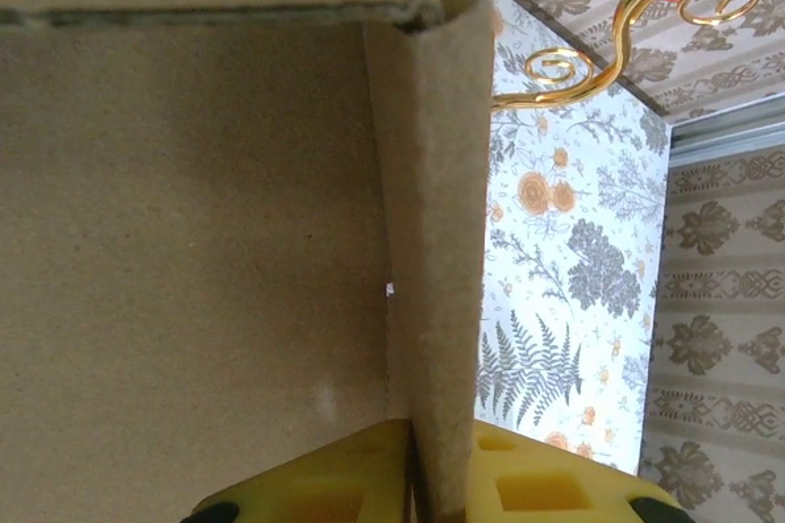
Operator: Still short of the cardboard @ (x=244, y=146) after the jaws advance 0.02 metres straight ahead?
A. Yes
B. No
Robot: A
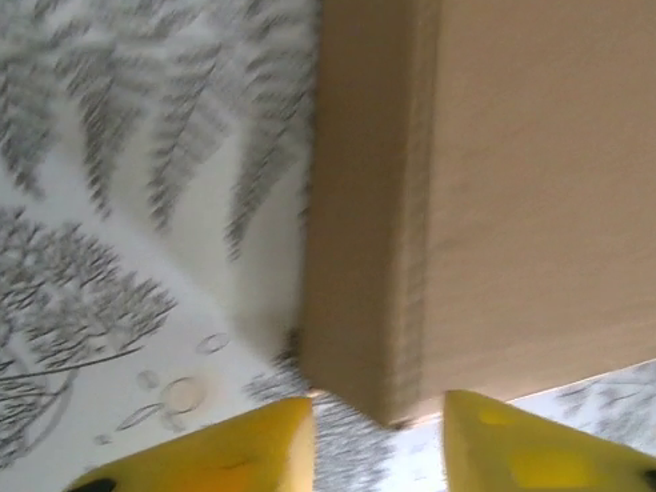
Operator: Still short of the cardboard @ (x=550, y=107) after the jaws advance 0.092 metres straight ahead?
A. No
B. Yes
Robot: A
